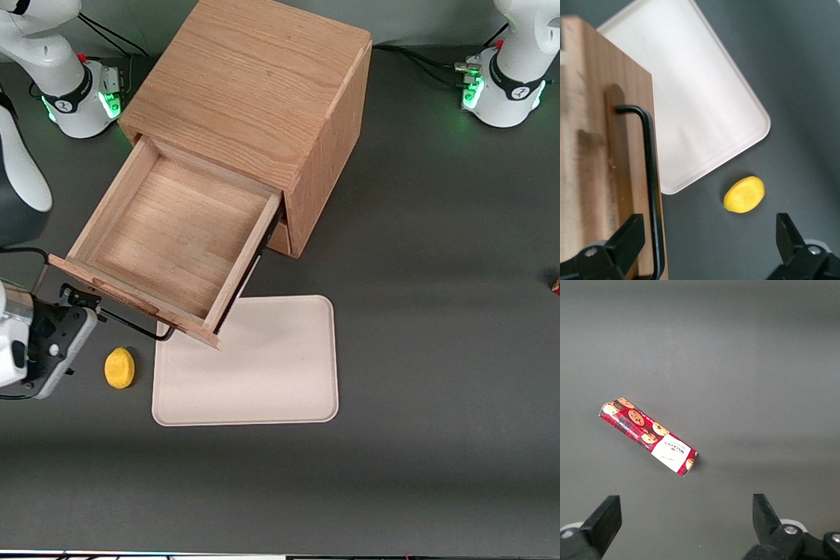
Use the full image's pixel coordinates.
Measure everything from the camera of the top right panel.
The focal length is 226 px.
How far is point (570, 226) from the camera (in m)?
0.26
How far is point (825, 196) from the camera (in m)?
0.43
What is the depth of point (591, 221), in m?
0.16
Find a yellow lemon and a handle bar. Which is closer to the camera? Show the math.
Yellow lemon: at (744, 194), depth ≈ 41.3 cm
Handle bar: at (651, 186), depth ≈ 18.7 cm
Comparison: 18.7 < 41.3
Closer to the camera: handle bar
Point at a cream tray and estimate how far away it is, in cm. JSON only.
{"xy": [690, 99], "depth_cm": 45.8}
